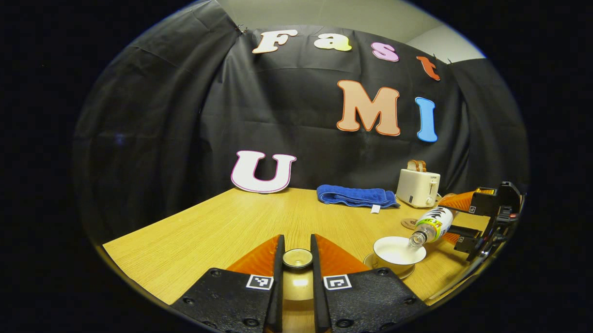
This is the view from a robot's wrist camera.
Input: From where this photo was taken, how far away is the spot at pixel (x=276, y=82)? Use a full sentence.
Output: The distance from the camera to the spot at pixel (x=276, y=82) comes out to 82.4 cm.
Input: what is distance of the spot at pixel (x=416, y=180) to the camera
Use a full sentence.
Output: The spot at pixel (x=416, y=180) lies at roughly 54.7 cm from the camera.
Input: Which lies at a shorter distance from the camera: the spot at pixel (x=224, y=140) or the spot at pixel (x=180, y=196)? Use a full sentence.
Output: Of the two, the spot at pixel (x=224, y=140) and the spot at pixel (x=180, y=196), the one nearest the camera is the spot at pixel (x=180, y=196).
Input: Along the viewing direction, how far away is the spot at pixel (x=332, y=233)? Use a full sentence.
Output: From the viewpoint of this photo, the spot at pixel (x=332, y=233) is 33.8 cm away.
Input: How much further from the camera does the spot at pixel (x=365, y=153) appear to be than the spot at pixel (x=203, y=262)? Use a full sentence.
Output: The depth gap between the spot at pixel (x=203, y=262) and the farther spot at pixel (x=365, y=153) is 62.3 cm.
